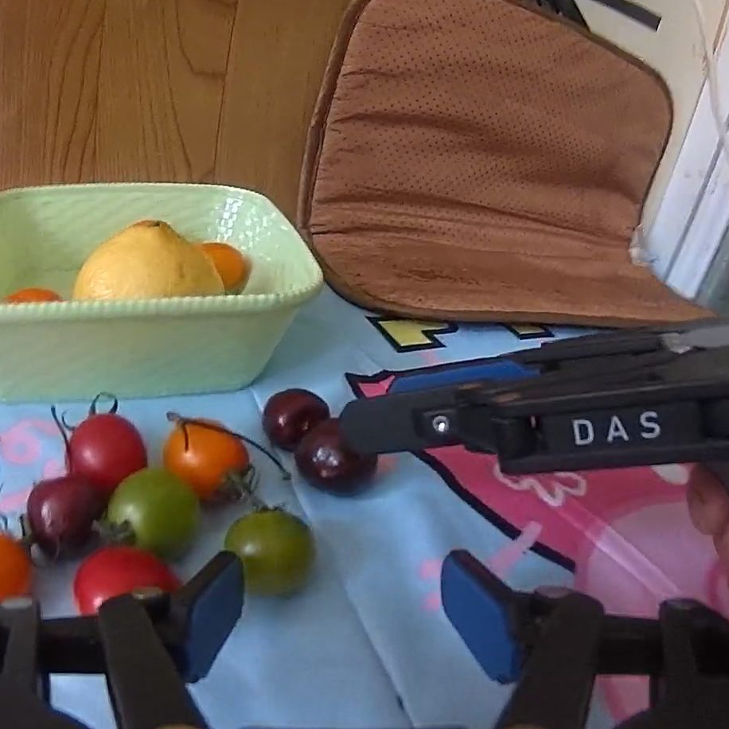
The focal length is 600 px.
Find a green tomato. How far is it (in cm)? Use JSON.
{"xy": [270, 553], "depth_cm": 16.5}
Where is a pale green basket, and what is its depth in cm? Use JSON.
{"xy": [115, 350], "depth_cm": 21.3}
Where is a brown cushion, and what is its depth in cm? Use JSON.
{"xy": [489, 183], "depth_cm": 46.8}
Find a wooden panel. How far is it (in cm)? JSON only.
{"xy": [20, 40], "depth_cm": 27.3}
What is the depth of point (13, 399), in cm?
22.0
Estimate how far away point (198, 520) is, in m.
0.180
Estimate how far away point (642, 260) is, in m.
0.570
